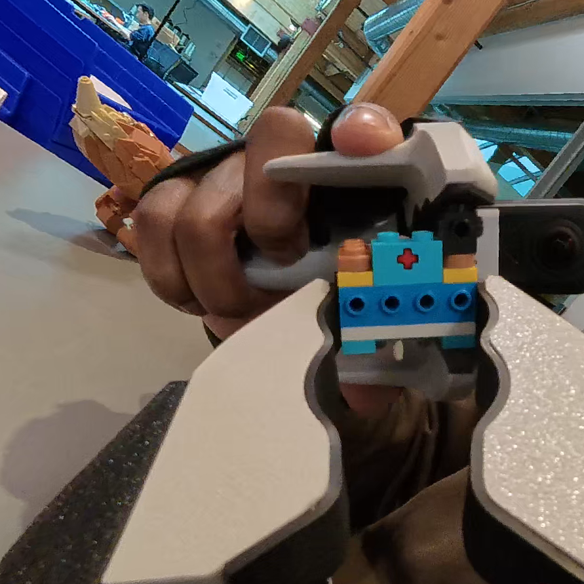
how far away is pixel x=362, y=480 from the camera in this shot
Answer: approx. 365 millimeters
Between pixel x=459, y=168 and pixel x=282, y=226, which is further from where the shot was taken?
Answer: pixel x=282, y=226
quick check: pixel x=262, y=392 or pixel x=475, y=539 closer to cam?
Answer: pixel x=475, y=539
